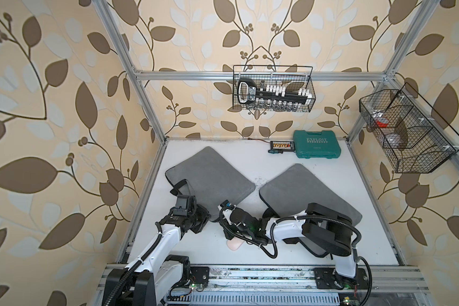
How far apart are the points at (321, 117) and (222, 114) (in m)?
0.571
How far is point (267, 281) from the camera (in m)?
0.749
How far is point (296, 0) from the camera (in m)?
0.732
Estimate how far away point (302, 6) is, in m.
0.744
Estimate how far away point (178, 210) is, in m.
0.684
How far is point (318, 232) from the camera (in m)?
0.489
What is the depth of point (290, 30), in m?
0.804
